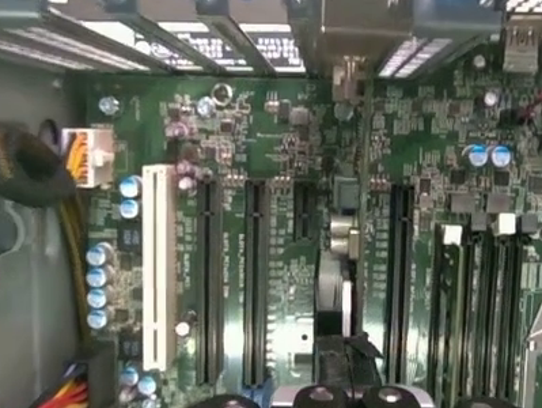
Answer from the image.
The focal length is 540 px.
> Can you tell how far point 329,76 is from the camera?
The distance from the camera to point 329,76 is 21.7 cm.
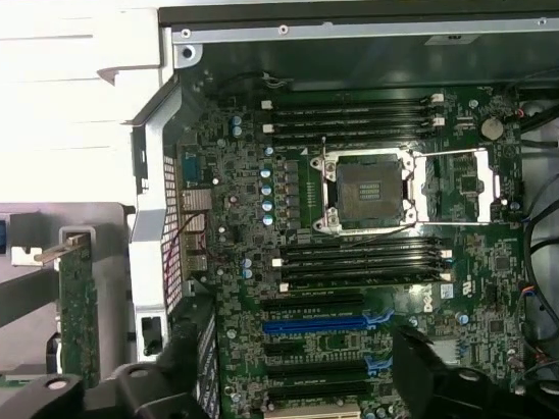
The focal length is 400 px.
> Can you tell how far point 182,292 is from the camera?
The distance from the camera to point 182,292 is 32.3 cm.
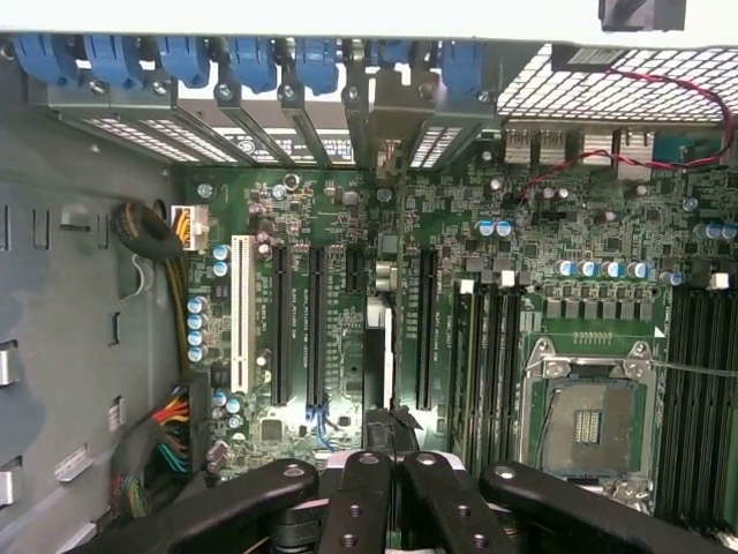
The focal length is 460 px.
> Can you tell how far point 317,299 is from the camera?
The distance from the camera to point 317,299 is 25.5 cm.
